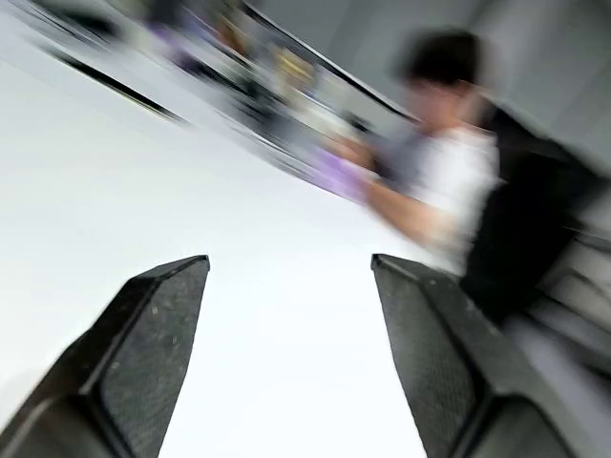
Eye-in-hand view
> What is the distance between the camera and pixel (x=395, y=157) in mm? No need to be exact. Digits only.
1024
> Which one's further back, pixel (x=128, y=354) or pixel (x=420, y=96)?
pixel (x=420, y=96)
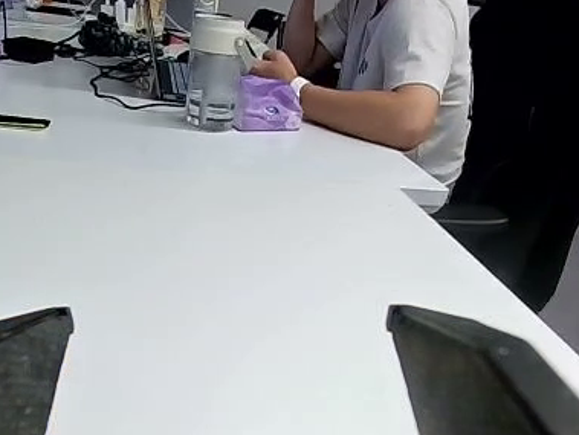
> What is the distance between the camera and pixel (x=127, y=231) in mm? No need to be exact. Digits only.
412
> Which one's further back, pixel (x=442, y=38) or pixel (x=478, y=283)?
pixel (x=442, y=38)
